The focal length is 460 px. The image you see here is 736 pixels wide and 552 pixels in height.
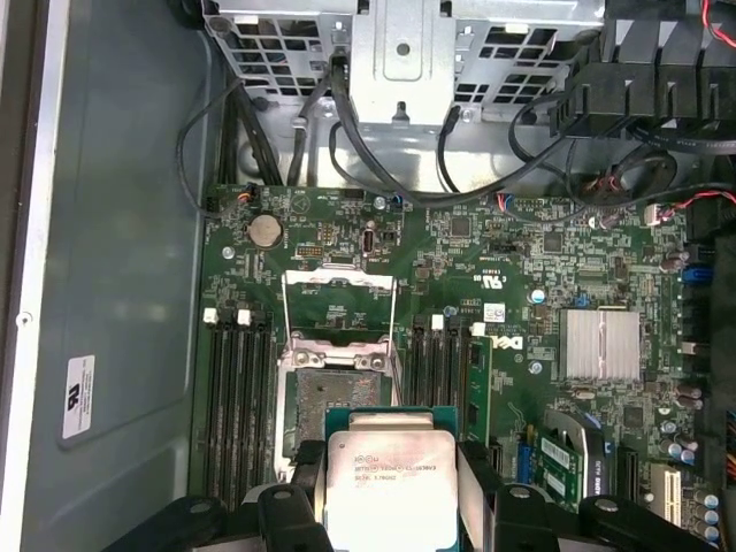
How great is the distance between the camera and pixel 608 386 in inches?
11.00

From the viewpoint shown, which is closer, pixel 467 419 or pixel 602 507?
pixel 602 507

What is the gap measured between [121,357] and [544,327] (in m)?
0.234

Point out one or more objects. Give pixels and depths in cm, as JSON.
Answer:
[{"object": "finned heatsink", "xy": [600, 342], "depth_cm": 27.2}, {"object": "cpu cover", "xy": [340, 301], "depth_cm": 28.6}]

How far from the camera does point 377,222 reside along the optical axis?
0.289m

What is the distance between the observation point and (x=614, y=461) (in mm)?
274

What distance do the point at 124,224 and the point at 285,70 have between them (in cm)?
13.4

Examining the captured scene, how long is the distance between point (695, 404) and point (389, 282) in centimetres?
19.8

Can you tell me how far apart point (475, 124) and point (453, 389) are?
0.573ft

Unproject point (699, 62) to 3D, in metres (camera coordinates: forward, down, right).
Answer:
(0.221, -0.107, 0.164)

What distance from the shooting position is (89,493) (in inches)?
7.33

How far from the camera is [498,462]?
0.276 m

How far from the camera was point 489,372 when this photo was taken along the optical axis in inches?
9.76

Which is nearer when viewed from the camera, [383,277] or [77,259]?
[77,259]

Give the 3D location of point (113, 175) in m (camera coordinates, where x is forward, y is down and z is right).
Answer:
(0.192, -0.045, -0.107)

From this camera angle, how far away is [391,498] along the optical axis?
0.489 feet

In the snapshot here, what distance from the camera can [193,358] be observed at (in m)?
0.282
